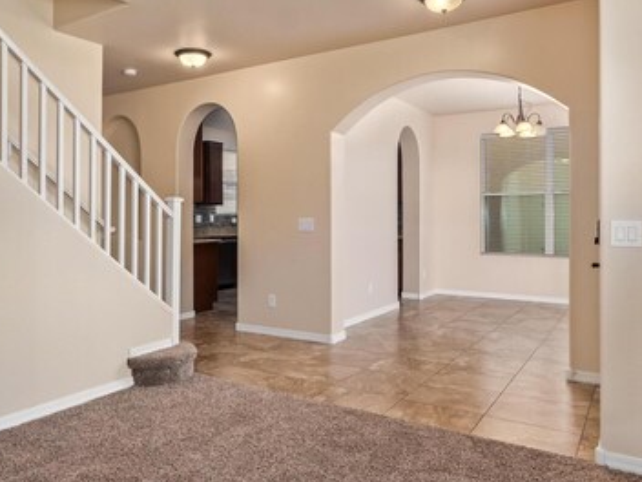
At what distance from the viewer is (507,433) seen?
10.8 ft

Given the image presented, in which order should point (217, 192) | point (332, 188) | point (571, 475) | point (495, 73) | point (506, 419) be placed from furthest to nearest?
point (217, 192) → point (332, 188) → point (495, 73) → point (506, 419) → point (571, 475)

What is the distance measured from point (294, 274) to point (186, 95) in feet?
7.87

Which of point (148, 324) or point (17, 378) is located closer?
point (17, 378)

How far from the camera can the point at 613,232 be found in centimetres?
279

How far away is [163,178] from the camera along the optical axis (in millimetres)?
6180

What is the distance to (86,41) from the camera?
4.47 m

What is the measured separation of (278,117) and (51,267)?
9.61 ft

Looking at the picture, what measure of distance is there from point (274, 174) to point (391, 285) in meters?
2.65

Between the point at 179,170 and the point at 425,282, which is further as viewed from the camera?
the point at 425,282

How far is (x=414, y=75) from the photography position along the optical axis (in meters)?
4.72

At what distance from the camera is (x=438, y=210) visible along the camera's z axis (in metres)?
8.91

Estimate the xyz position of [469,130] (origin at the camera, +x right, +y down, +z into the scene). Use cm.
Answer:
(223, -171, 854)

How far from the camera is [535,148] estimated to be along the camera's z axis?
8156 mm

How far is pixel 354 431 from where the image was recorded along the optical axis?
125 inches

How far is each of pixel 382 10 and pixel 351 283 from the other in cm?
313

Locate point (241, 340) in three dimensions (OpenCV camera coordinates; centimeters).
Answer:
(-80, 97, 540)

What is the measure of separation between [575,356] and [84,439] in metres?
3.47

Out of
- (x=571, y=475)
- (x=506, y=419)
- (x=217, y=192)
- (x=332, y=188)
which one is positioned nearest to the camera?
(x=571, y=475)

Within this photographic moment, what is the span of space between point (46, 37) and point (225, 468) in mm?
3580

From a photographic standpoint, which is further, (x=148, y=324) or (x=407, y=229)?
(x=407, y=229)

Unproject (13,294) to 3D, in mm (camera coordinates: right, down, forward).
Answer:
(-1791, 312, 3018)

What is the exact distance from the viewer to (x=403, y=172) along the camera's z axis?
821cm
